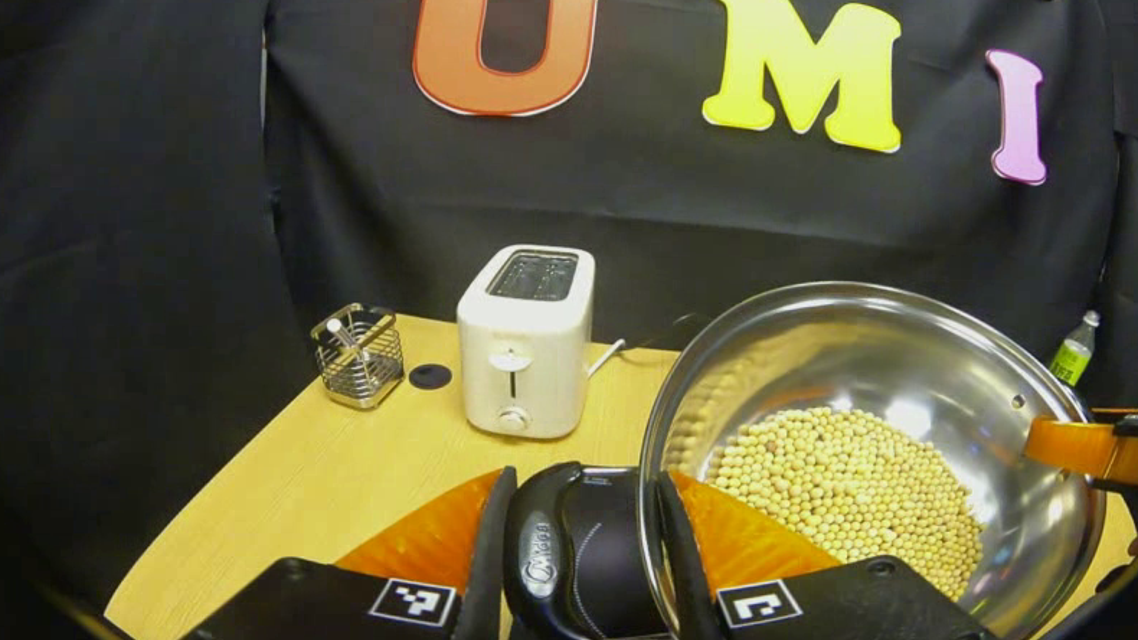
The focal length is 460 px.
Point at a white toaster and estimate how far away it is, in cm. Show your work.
Pixel: (523, 309)
Edge pixels: (459, 336), (586, 345)
Size in the image = sqrt((586 - 459)^2 + (345 - 336)^2) = 127 px
True size ≈ 11.4 cm
Distance = focal length * true size / size in the image = 460 * 11.4 / 127 = 41.3 cm
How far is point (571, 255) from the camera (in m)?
0.544
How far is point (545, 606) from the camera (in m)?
0.087
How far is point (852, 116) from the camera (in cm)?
61.1
